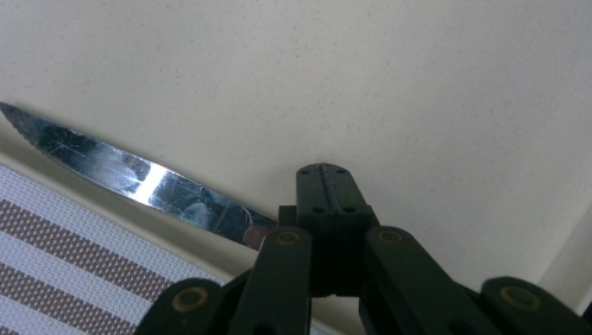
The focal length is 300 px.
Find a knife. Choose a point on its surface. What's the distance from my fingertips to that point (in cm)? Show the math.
Where the fingertips would meet: at (322, 187), depth ~ 11.4 cm
Knife: at (120, 170), depth ~ 11.5 cm
Ahead = object depth - fingertip depth = 11.5 - 11.4 = 0.1 cm
Right of the fingertips ~ -7.7 cm
Down from the fingertips ~ -0.6 cm
Straight-line distance = sqrt(ahead**2 + right**2 + down**2) = sqrt(0.1**2 + (-7.7)**2 + (-0.6)**2) = 7.7 cm
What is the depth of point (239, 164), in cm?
11.7
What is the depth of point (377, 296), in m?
0.068
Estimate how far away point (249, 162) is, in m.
0.117
